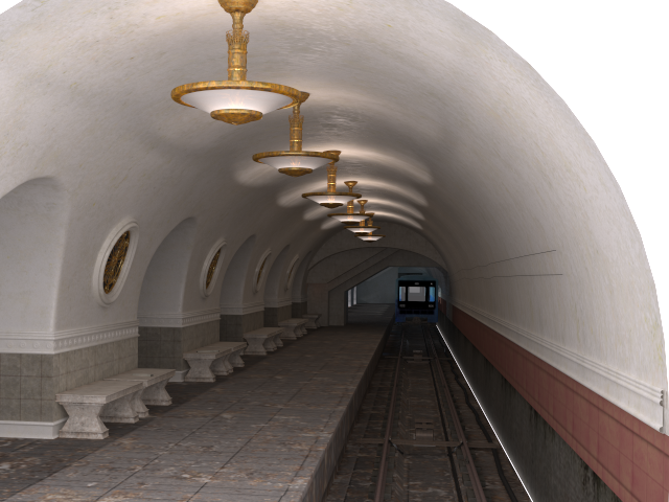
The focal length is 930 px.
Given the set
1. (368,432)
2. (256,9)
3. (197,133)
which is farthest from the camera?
(368,432)

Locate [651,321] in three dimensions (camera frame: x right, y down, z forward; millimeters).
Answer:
(1965, 440, 5893)

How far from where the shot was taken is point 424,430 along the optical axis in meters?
17.1

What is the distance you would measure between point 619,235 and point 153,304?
11.5 metres

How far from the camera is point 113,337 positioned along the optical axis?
1256 cm

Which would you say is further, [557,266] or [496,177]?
[496,177]

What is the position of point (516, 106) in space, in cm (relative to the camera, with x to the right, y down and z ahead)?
(132, -105, 688)

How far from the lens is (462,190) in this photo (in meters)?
13.7

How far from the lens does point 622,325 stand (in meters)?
6.74

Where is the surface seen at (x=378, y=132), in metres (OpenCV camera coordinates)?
(0.60, -1.62, 12.82)

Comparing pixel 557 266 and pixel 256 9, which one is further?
pixel 557 266

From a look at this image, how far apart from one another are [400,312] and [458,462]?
32806 millimetres

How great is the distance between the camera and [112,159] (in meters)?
10.1

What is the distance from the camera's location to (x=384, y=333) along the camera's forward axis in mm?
32547

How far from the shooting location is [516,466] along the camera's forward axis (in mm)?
14307

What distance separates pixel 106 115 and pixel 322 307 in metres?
27.8

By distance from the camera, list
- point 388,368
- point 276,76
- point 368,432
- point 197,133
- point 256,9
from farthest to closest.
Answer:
point 388,368
point 368,432
point 197,133
point 276,76
point 256,9

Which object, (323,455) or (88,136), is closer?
(88,136)

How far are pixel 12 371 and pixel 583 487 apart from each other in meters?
6.33

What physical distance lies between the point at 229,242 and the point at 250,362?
3.09 m

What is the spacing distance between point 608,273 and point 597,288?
58 centimetres

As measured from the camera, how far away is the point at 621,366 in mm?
6877

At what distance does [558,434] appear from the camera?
10377 millimetres
